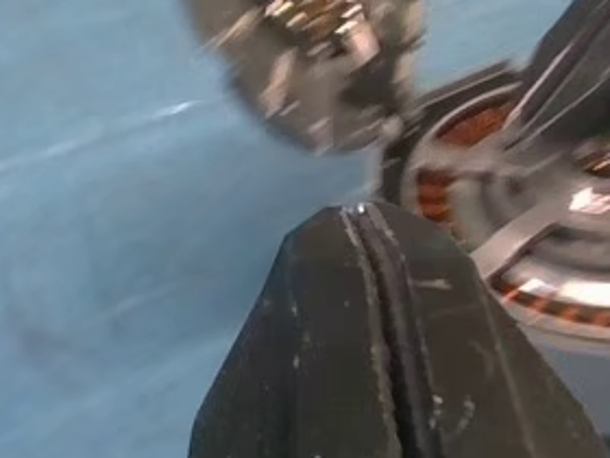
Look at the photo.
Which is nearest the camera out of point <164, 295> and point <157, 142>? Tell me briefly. That's point <164, 295>.
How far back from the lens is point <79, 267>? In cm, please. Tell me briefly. Point <79, 267> sits about 21.8 cm away.
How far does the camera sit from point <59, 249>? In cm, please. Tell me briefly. It's 22.3 cm away.
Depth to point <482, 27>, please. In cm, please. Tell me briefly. The depth is 28.3 cm.
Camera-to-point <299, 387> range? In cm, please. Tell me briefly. 6.9 cm, roughly.
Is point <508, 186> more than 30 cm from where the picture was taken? No.
